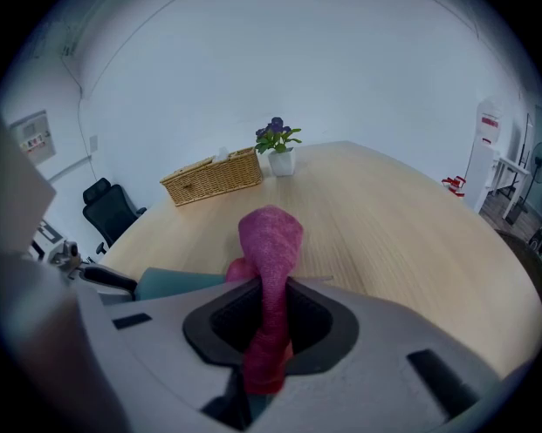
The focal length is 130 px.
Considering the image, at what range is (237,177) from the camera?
348 mm

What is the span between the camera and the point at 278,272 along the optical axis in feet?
0.32

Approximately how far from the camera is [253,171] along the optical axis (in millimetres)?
344

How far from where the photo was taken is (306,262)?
145mm

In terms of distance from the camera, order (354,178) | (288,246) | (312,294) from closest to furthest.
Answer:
(312,294)
(288,246)
(354,178)

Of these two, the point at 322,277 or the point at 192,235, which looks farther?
the point at 192,235

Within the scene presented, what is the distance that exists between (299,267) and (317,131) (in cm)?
82.2

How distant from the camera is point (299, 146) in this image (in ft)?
2.28

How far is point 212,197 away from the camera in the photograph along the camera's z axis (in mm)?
371

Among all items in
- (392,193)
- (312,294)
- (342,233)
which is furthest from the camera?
(392,193)

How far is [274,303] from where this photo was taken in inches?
3.59

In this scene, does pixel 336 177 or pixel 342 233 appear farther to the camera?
pixel 336 177

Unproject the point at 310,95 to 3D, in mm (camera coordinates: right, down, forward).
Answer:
(223, -686, 559)

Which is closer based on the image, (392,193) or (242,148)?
(392,193)

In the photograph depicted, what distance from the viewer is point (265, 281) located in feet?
0.31

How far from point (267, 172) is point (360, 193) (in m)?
0.30

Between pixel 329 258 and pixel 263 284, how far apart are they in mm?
87

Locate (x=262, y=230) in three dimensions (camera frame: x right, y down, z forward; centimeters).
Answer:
(-0.8, 1.3, 12.0)

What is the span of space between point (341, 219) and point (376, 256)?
7.4 cm

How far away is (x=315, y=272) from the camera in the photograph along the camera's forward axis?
133mm

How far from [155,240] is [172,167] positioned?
937 millimetres

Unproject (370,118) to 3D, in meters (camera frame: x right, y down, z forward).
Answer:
(0.619, -0.609, 0.572)

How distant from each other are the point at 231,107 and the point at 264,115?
8.32 inches
